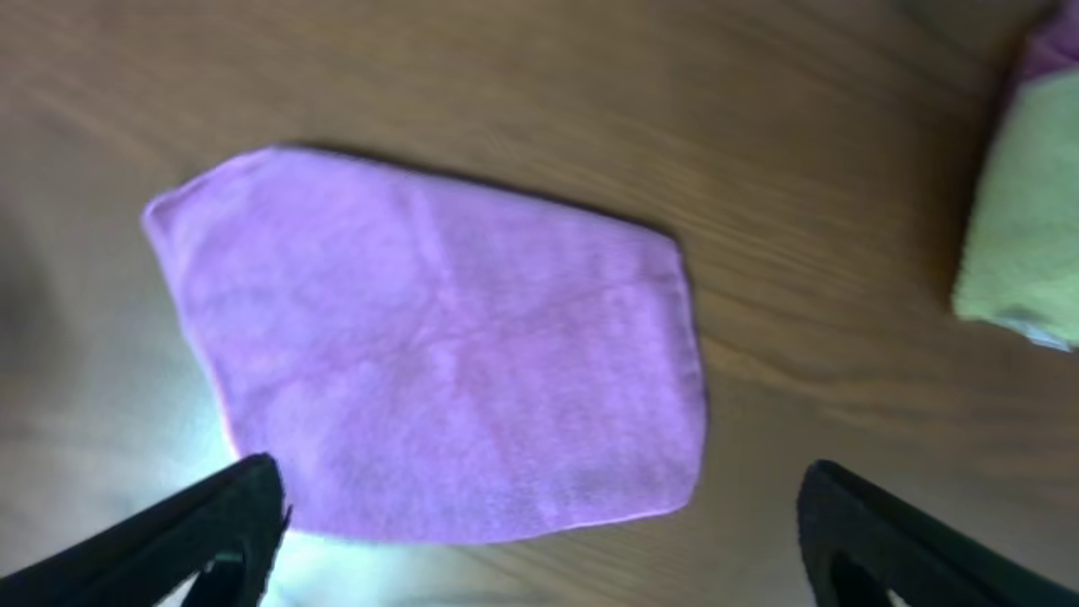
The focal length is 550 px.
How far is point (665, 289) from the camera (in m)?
0.345
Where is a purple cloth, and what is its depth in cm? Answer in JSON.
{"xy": [435, 321], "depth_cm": 34.0}
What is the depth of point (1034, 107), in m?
0.304
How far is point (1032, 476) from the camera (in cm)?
36.5
